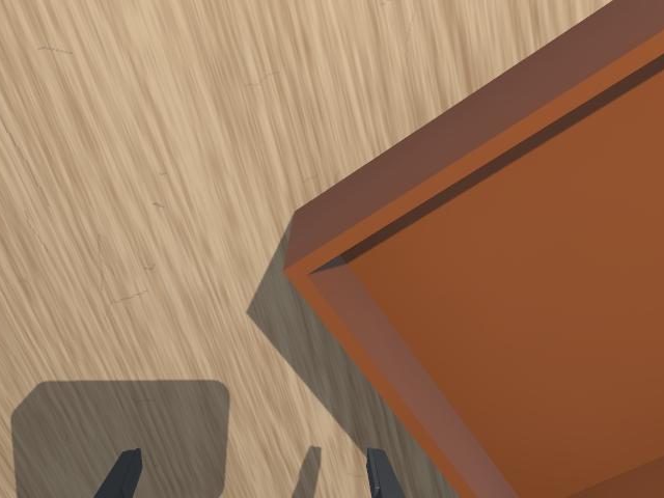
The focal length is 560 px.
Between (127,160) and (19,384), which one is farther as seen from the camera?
(19,384)

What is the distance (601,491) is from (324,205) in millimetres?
158

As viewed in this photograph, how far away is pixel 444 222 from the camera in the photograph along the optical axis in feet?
0.595

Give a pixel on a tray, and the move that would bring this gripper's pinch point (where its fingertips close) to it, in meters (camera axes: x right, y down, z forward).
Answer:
[555,266], offset (0.095, -0.053, 0.032)

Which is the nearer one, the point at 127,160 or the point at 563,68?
the point at 563,68

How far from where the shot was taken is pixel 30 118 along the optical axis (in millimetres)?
171

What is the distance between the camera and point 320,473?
0.743 feet

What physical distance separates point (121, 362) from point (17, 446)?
0.066m

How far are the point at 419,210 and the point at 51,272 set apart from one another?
130mm

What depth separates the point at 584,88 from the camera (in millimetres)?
123

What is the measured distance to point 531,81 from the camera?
144mm

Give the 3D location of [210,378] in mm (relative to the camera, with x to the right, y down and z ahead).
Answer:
(-46, 49, 209)

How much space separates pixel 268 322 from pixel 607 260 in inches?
4.52

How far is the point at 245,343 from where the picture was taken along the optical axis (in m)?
0.203

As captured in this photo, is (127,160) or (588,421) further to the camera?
(588,421)

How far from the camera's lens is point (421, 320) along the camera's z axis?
0.195 m

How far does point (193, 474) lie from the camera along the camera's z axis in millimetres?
228

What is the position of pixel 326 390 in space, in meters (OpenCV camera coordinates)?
(-0.002, 0.054, 0.211)
